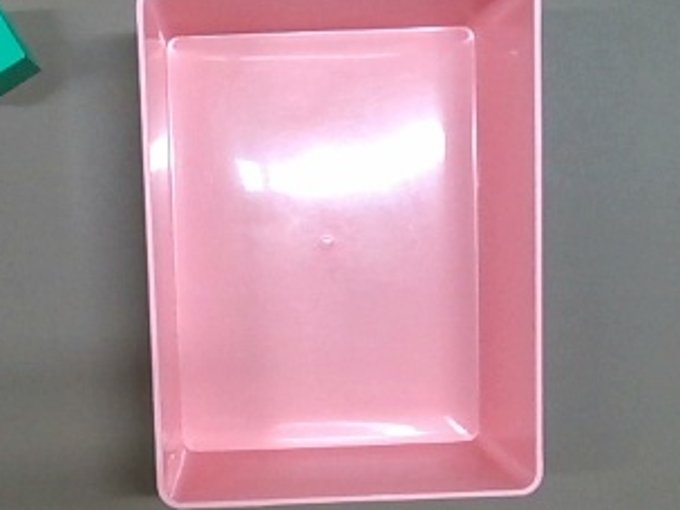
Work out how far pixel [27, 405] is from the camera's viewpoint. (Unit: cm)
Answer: about 60.6 cm
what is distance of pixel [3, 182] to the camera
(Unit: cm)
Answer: about 59.8 cm
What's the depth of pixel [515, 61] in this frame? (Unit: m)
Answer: about 0.584 m
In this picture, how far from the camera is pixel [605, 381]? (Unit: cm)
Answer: about 65.7 cm
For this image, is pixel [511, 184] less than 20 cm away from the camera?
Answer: no
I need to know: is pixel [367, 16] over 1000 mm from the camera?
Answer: no
